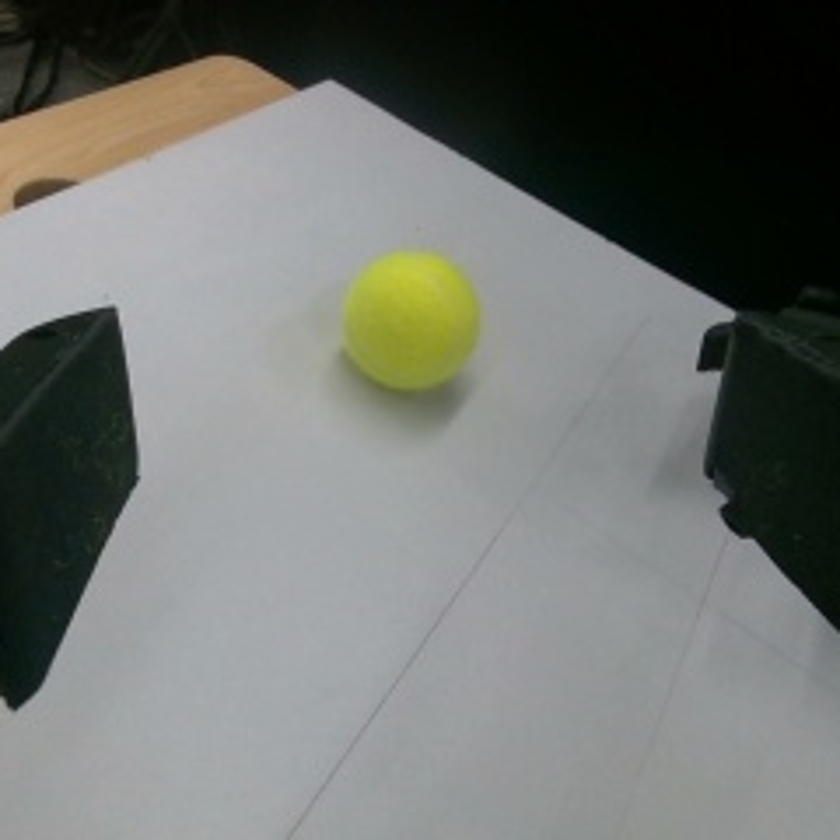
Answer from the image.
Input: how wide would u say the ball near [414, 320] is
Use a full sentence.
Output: The width across the ball near [414, 320] works out to 0.065 m.
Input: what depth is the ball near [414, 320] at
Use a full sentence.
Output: The photo places the ball near [414, 320] at a depth of 0.341 m.
